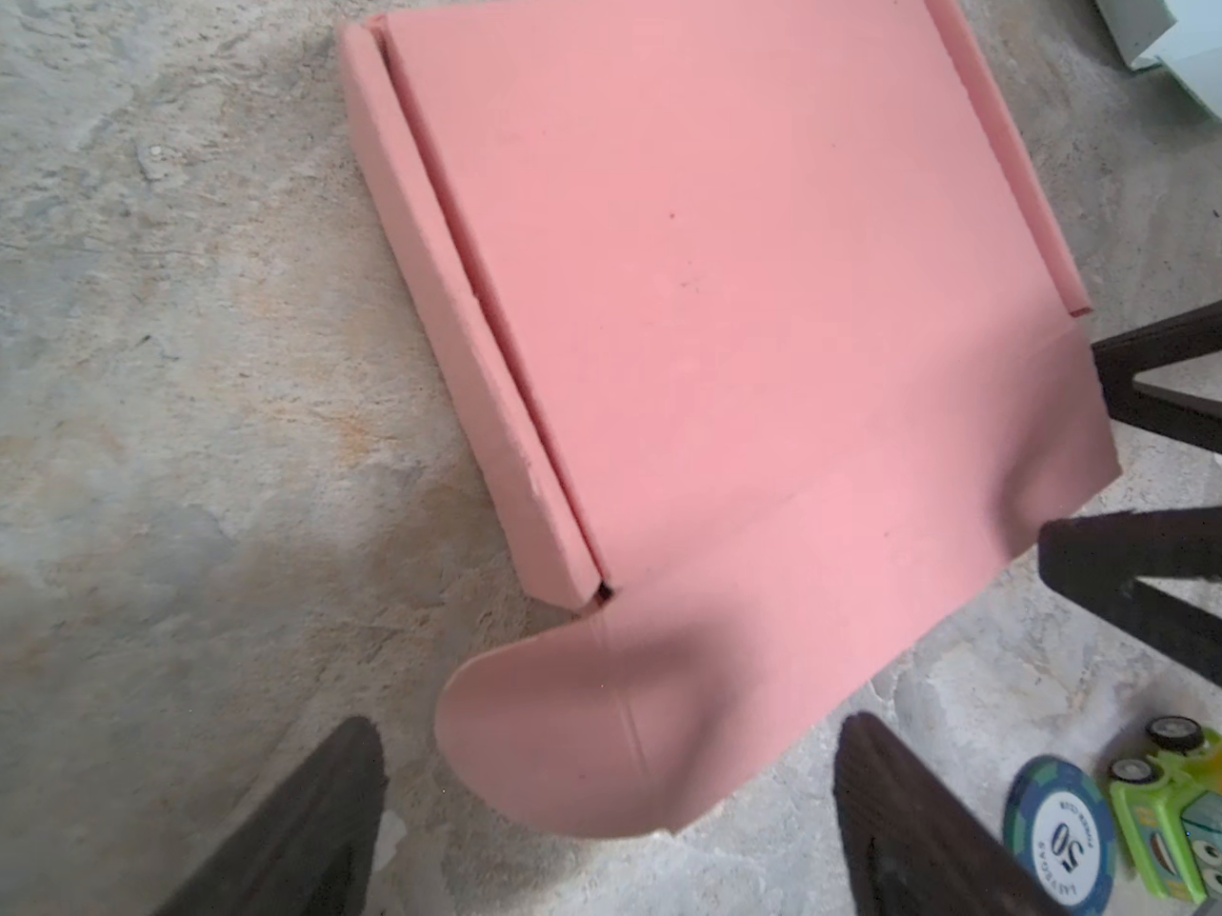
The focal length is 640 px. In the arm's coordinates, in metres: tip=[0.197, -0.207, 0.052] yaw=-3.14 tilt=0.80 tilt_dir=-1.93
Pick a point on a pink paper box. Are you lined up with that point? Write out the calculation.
Pink paper box: at (737, 267)
Where the gripper would land if lowered vertically: (585, 738)
Error right in the image ≈ 0.029 m
Error up in the image ≈ 0.078 m
Image right, in the arm's axes = (cos(yaw), sin(yaw)) = (cos(-3.14), sin(-3.14)) = (-1.000, -0.002)
Image up, in the arm's axes = (-sin(yaw), cos(yaw)) = (0.002, -1.000)
Move = error right × image right + error up × image up = 0.029 × (-1.000, -0.002) + 0.078 × (0.002, -1.000) = (-0.029, -0.078) m
Target = tip + move = (0.197, -0.207) + (-0.029, -0.078) = (0.168, -0.285) m
Length of the move = √((-0.029)² + (-0.078)²) = 0.083 m
Lined up (within 0.02 m)? 0.083 ≥ 0.02, so no
